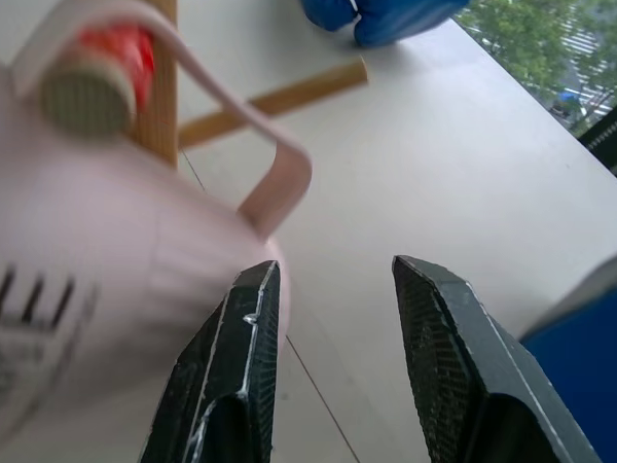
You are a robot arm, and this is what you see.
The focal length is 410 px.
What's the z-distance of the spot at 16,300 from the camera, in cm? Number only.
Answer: 7.2
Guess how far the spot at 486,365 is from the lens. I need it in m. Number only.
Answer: 0.061
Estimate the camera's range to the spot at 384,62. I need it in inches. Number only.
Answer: 15.1
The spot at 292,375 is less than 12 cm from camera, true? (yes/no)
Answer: No
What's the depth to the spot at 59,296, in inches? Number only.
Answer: 3.1
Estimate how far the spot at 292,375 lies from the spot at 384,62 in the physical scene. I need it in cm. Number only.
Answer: 31.1
